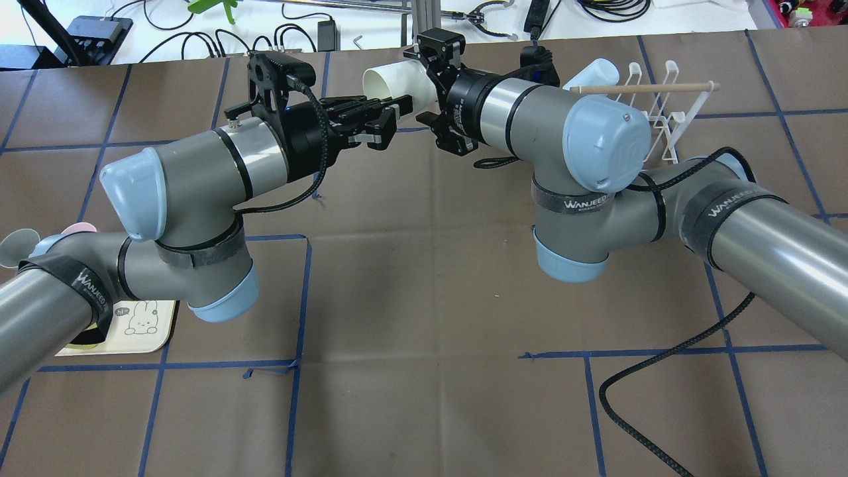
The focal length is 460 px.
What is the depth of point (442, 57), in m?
0.520
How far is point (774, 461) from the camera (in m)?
0.699
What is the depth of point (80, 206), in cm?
95.3
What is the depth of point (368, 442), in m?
0.739
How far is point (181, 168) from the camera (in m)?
0.406
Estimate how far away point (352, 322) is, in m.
0.822
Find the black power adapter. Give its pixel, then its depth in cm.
(328, 32), 121.7 cm
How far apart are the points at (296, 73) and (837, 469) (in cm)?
92.5
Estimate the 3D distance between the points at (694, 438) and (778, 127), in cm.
65.3
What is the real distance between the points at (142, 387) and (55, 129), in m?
0.659
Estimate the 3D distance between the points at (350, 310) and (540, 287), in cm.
34.3
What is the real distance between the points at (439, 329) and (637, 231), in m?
0.428
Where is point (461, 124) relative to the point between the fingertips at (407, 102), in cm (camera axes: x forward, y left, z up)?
-7.1, -6.2, -4.5
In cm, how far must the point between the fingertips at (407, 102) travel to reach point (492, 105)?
15.2
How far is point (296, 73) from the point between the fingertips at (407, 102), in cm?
18.5
